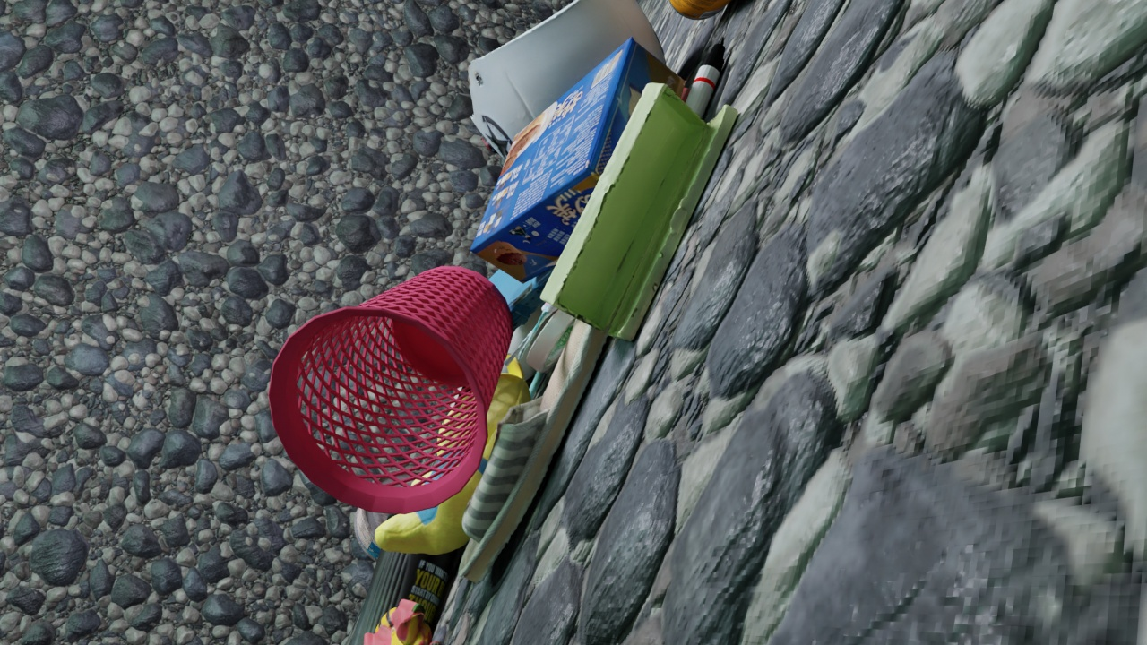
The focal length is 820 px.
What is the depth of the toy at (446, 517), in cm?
84.7
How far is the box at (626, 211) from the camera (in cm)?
62.5
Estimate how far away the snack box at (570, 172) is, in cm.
76.6
